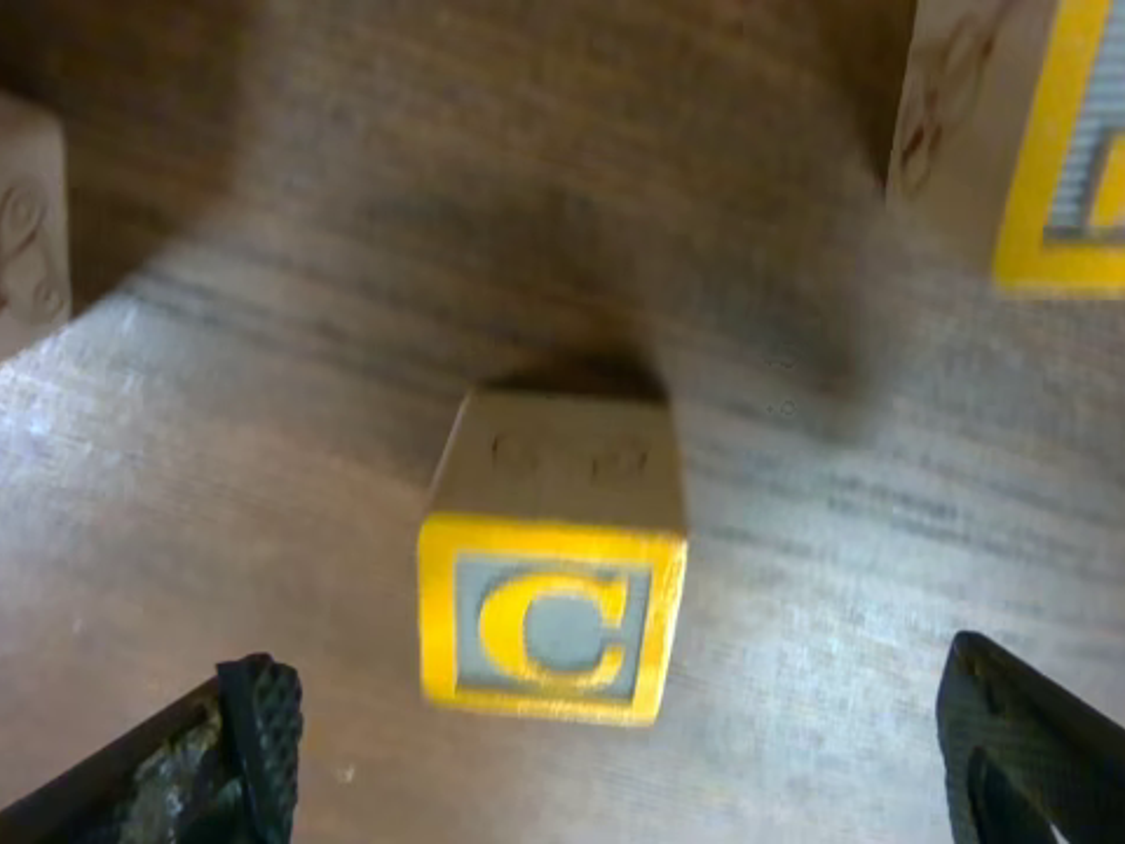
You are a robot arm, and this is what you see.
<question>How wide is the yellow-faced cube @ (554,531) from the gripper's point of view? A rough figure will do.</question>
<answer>3cm</answer>
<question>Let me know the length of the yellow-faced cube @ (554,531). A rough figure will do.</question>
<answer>4cm</answer>
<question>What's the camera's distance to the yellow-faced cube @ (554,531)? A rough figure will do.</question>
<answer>8cm</answer>
